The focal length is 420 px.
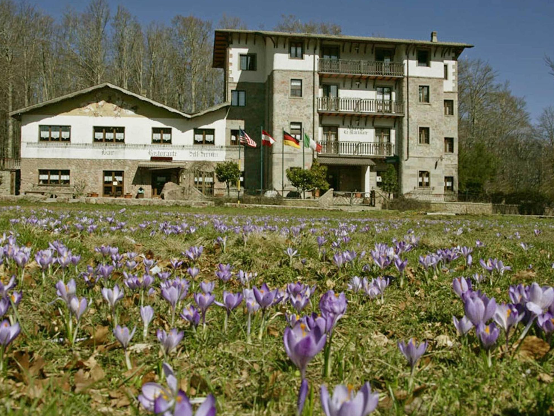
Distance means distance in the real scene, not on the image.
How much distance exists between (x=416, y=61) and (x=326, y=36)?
26.8 ft

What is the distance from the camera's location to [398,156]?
116ft

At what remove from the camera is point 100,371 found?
1.48 m

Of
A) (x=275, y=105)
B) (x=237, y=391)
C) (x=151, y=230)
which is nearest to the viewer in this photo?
(x=237, y=391)

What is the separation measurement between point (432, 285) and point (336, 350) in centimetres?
165

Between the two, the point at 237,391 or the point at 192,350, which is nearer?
the point at 237,391

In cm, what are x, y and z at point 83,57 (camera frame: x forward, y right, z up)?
(4749, -2162, 1682)

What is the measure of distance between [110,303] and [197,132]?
3509 cm

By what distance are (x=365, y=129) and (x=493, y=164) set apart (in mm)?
13244

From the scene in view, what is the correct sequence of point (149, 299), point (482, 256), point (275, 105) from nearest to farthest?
1. point (149, 299)
2. point (482, 256)
3. point (275, 105)

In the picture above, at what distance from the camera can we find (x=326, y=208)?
24.1m

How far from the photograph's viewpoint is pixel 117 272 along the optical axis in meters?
3.18

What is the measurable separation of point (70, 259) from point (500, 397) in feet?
8.77

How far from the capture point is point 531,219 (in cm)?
1592

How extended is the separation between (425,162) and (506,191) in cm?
941

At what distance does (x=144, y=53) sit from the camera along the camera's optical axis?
5080 cm

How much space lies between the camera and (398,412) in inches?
49.4

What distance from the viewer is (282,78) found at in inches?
1334

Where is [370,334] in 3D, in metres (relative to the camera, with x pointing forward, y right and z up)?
(2.03, 0.45, -0.61)

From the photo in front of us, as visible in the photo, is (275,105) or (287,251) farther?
(275,105)

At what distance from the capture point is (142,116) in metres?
35.2

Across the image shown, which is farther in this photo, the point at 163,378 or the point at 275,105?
the point at 275,105

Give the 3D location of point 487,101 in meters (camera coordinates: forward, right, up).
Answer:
(52.47, 26.08, 13.11)
